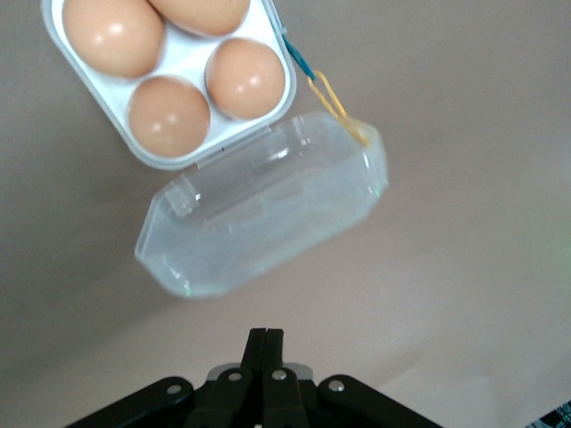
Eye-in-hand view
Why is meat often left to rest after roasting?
Resting helps the meat hold on to its juices when it is cut.
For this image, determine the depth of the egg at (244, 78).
That's 169mm.
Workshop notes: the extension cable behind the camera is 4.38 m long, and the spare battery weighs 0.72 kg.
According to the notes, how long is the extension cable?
4.38 m
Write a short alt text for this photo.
Open plastic egg carton near a black gripper
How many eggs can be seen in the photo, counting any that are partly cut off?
There are four eggs in view.
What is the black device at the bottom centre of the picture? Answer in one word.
Gripper
